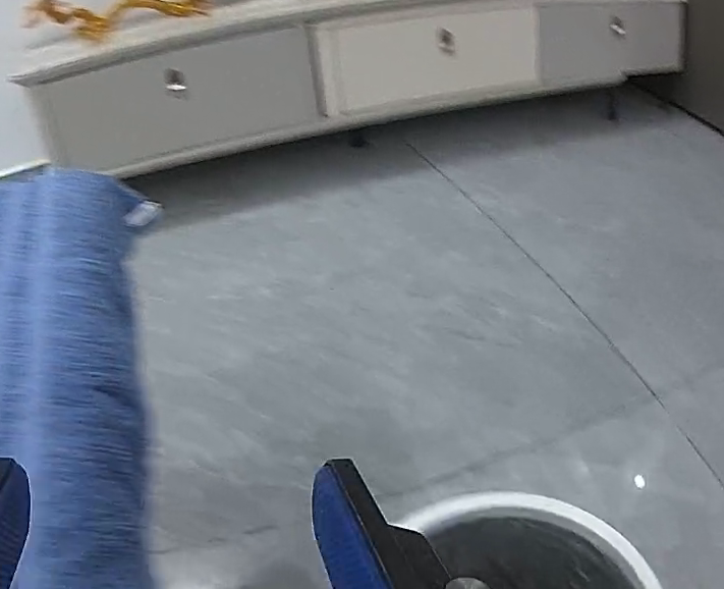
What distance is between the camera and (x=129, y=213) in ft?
1.590

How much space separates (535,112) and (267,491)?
4.534 feet

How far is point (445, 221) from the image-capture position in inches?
50.54

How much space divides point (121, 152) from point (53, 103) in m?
0.187

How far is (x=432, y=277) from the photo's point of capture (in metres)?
1.134

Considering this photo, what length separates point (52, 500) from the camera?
21.6 cm

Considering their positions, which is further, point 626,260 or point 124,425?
point 626,260

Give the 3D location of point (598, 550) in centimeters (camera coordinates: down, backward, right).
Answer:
(18.4, -42.5, 19.1)

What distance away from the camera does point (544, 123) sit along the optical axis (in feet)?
5.499

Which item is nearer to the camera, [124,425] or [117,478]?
[117,478]

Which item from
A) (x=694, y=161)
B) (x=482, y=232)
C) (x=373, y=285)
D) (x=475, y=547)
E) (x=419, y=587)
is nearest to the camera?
(x=419, y=587)

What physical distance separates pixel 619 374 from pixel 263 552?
597mm

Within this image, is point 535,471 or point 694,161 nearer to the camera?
point 535,471

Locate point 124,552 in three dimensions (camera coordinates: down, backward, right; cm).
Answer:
(10.0, -21.3, -8.6)

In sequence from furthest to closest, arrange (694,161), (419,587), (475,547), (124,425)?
(694,161) > (475,547) > (124,425) > (419,587)

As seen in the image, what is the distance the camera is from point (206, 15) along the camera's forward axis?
1254 mm

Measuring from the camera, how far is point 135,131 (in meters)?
1.244

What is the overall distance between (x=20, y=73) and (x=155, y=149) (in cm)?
33.7

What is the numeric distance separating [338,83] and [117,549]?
50.41 inches

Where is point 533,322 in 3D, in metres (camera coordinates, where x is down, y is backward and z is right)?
(0.044, -1.028, 0.291)

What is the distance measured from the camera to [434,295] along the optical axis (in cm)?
109.3

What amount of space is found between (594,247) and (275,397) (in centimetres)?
70.9

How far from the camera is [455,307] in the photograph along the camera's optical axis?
42.09 inches
